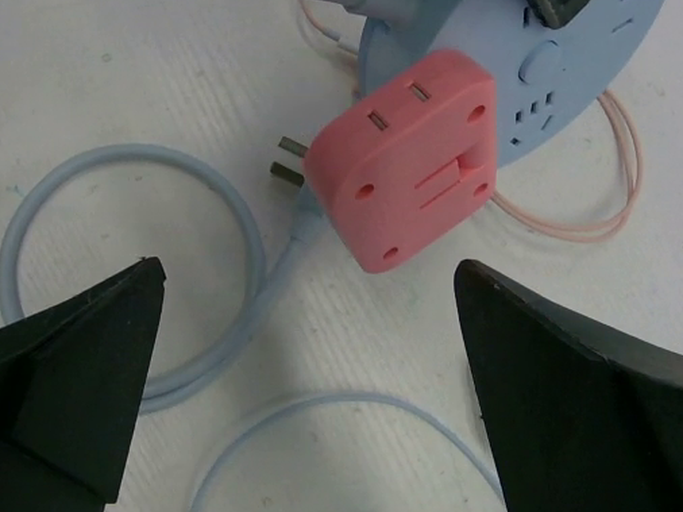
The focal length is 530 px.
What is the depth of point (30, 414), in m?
0.080
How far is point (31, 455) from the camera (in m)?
0.080
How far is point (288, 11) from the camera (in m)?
0.294
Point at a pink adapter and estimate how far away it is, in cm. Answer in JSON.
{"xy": [402, 166], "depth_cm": 14.0}
